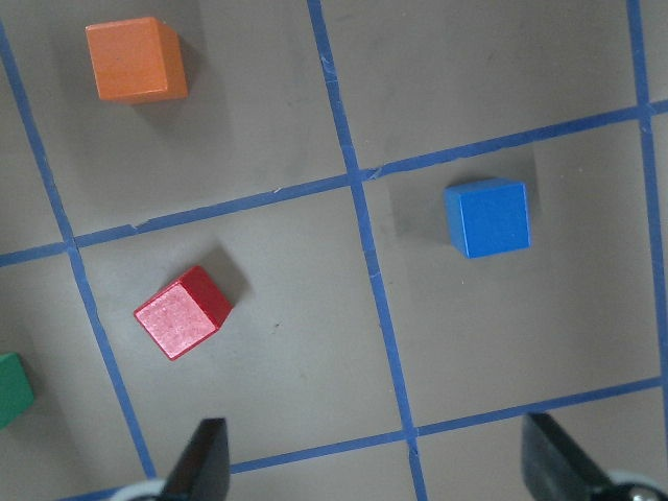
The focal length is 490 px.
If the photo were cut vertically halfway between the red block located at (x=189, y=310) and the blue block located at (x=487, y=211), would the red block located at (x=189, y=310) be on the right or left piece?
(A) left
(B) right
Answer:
(A)
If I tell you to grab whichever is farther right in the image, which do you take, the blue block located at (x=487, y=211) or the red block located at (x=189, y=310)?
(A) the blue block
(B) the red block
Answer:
(A)
